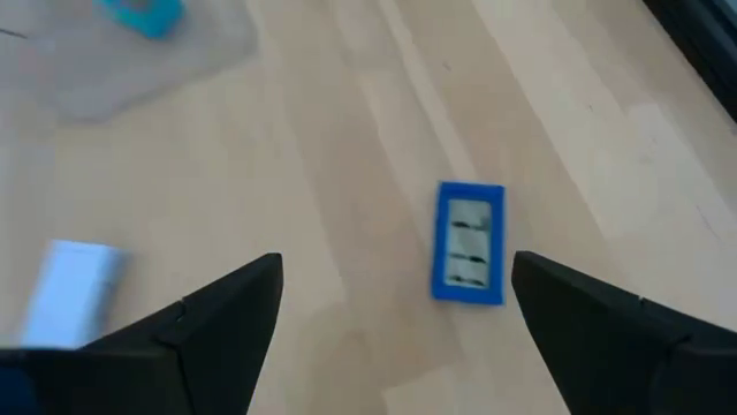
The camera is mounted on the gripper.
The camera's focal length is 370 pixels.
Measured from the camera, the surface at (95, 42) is 27 centimetres away.
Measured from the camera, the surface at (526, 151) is 22 centimetres away.
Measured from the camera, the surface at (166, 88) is 26 centimetres away.
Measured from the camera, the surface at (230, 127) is 24 centimetres away.
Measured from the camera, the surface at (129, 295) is 22 centimetres away.
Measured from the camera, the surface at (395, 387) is 19 centimetres away.
